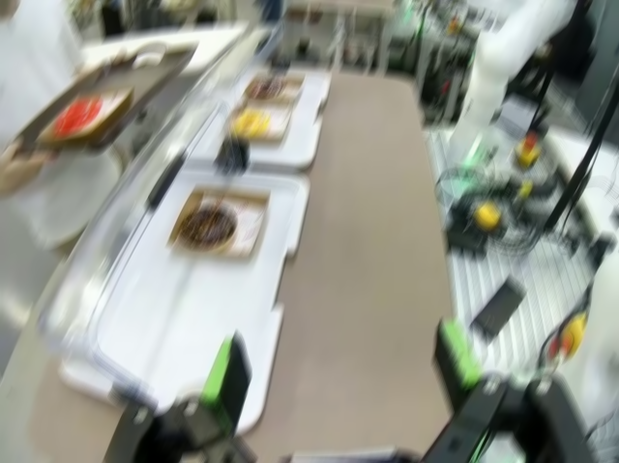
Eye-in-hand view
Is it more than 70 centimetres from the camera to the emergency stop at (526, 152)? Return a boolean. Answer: true
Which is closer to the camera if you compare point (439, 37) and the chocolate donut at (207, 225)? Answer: chocolate donut at (207, 225)
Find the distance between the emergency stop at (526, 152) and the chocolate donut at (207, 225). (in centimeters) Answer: 96.9
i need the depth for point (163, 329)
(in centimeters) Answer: 46.0
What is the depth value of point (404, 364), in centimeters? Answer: 43.7
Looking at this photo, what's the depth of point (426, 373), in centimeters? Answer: 42.9
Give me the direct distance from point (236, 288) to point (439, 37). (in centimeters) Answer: 214.2
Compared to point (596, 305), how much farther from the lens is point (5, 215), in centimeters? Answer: 112.6
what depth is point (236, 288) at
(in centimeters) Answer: 50.7
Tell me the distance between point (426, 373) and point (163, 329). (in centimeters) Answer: 36.9
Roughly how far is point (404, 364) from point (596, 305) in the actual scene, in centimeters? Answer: 26.5
